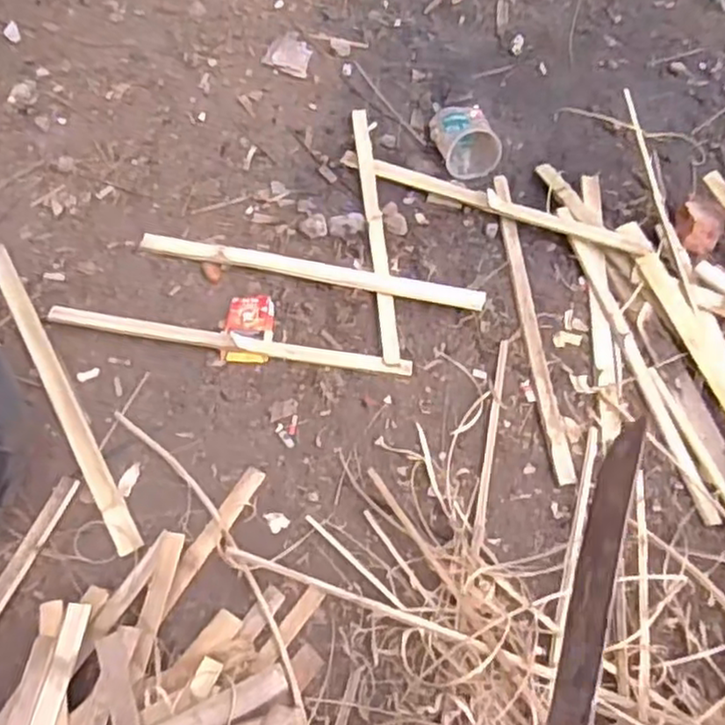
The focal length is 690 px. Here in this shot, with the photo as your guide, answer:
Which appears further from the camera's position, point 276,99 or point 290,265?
point 276,99

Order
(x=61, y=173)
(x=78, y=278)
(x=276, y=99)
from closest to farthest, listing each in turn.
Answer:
(x=78, y=278) < (x=61, y=173) < (x=276, y=99)

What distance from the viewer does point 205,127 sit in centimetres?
123.3

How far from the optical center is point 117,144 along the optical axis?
1203 millimetres

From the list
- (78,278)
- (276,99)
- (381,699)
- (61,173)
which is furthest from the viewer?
(276,99)

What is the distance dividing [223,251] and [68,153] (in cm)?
36.6

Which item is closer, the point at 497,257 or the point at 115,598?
the point at 115,598

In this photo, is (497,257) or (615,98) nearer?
(497,257)

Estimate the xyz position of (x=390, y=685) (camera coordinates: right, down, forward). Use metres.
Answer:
(0.030, 0.346, 0.745)

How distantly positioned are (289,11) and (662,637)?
1300 mm

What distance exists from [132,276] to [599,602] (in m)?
0.83

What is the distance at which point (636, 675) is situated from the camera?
72.6 cm

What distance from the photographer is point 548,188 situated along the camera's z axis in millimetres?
1122

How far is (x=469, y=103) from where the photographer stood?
4.072 ft

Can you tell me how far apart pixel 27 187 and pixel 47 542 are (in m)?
0.61

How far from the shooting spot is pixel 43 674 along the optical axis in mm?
707

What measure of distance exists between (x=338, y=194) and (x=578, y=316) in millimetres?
431

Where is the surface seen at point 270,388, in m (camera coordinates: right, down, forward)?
(-0.124, 0.035, 0.941)

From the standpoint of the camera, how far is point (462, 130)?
1.16 m

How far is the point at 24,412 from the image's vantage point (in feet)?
2.99

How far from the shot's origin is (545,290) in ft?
3.41

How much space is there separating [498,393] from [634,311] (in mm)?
245

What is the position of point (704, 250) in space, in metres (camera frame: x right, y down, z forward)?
(0.525, -0.172, 1.064)
